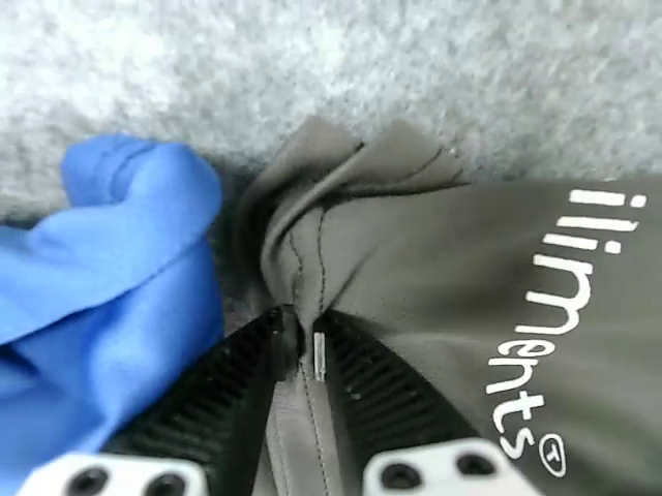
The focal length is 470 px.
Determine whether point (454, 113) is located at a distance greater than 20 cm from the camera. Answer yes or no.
no

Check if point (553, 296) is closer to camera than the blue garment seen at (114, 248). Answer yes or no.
no

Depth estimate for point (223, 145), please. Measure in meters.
0.101 m

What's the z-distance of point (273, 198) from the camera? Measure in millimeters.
104 mm

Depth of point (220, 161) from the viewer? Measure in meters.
0.102 m

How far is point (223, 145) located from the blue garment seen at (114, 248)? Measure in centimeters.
3.3 cm

